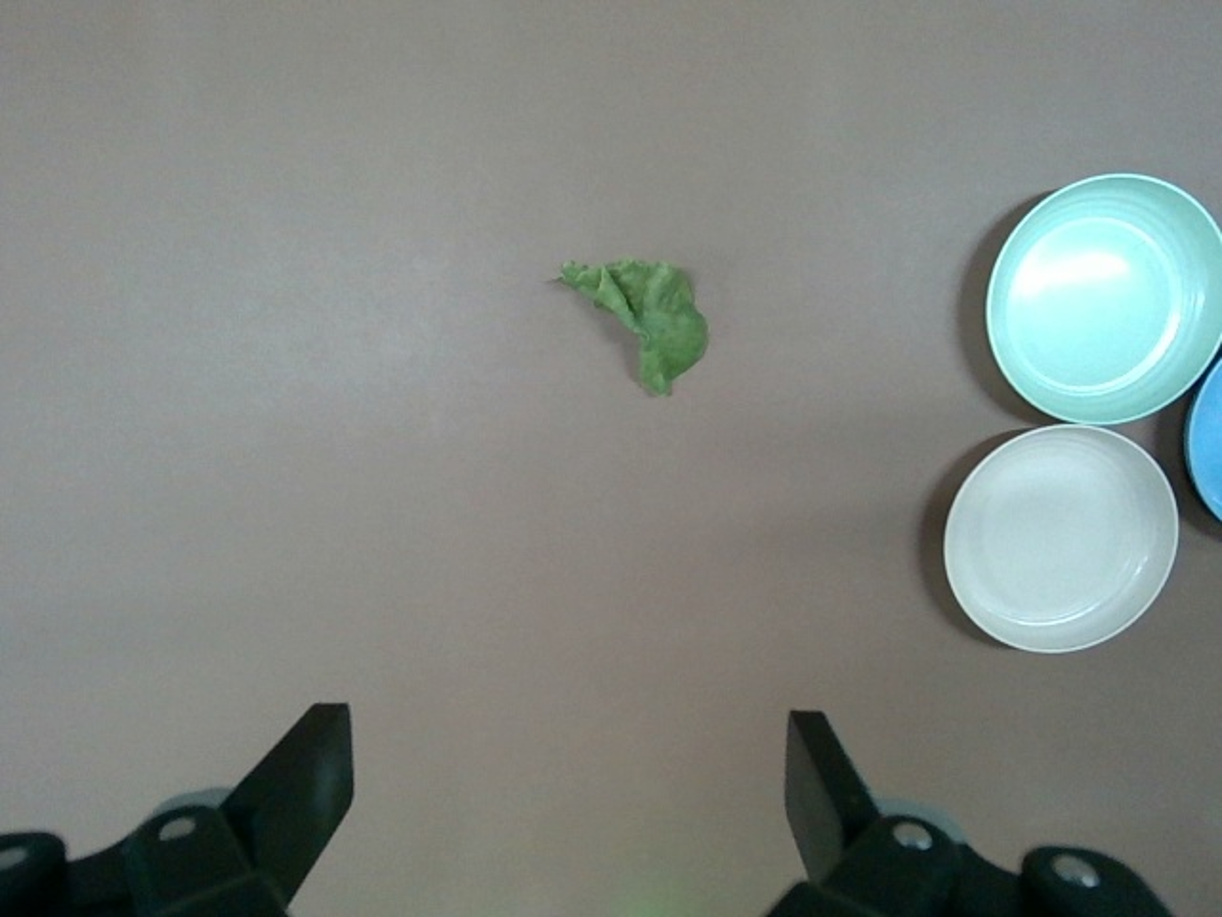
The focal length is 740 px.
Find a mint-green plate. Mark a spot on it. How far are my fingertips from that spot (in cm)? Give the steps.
Where the fingertips would meet: at (570, 746), depth ~ 16.4 cm
Mint-green plate: at (1104, 287), depth ~ 60.8 cm
Forward = object depth - fingertip depth = 60.8 - 16.4 = 44.4 cm
Right of the fingertips ~ 41.4 cm
Down from the fingertips ~ -21.1 cm
Straight-line distance = sqrt(forward**2 + right**2 + down**2) = sqrt(44.4**2 + 41.4**2 + (-21.1)**2) = 64.3 cm
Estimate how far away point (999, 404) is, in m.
0.627
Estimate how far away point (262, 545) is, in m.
0.646
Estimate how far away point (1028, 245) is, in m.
0.598
